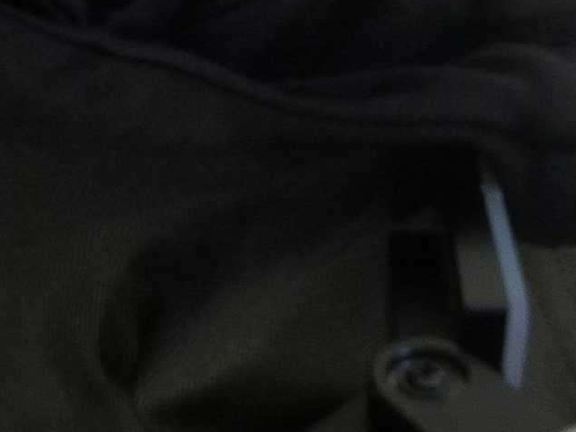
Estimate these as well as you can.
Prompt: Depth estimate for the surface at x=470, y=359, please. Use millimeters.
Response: approx. 104 mm

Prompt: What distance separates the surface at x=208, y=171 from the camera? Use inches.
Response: approx. 7 in

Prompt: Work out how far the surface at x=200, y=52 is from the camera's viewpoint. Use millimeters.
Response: approx. 166 mm

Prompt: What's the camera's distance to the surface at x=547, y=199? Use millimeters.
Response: approx. 176 mm

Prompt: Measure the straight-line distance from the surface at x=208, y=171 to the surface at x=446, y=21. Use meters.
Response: approx. 0.05 m

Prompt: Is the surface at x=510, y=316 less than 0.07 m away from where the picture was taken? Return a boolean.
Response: false

